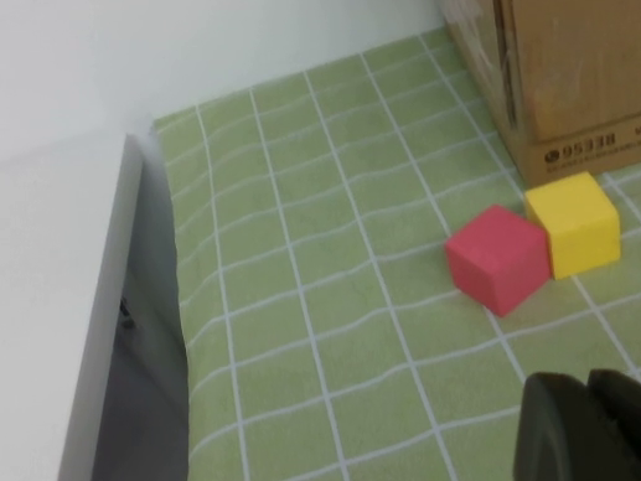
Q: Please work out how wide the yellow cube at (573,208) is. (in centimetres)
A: 3.8 cm
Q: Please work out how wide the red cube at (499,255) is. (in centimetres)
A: 5.6 cm
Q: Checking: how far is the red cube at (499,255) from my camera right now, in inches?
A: 16.2 in
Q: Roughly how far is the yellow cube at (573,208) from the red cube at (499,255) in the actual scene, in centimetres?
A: 5.1 cm
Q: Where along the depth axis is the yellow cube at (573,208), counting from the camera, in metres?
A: 0.417 m
